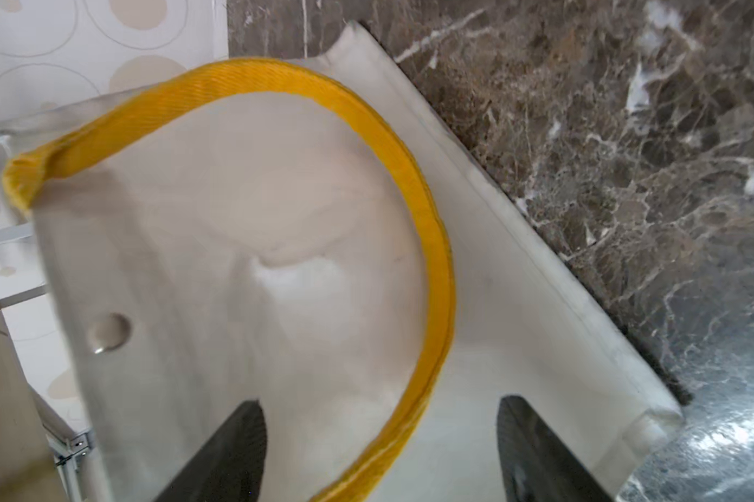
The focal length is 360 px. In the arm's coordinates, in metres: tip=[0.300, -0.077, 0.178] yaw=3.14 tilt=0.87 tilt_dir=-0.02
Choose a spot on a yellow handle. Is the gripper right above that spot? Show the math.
Yellow handle: at (431, 248)
Going straight down, the gripper lands at: (615, 218)
Gap right in the image ≈ -0.052 m
Gap up in the image ≈ -0.007 m
Image right, in the arm's axes = (cos(yaw), sin(yaw)) = (cos(3.14), sin(3.14)) = (-1.000, 0.002)
Image up, in the arm's axes = (-sin(yaw), cos(yaw)) = (-0.002, -1.000)
Move = gap right * image right + gap up * image up = -0.052 * (-1.000, 0.002) + (-0.007) * (-0.002, -1.000) = (0.052, 0.007) m
Goal = tip + move = (0.300, -0.077) + (0.052, 0.007) = (0.352, -0.070) m
Distance to move = sqrt(0.052^2 + 0.007^2) = 0.052 m
Lined up (within 0.02 m)? 0.052 >= 0.02, so no
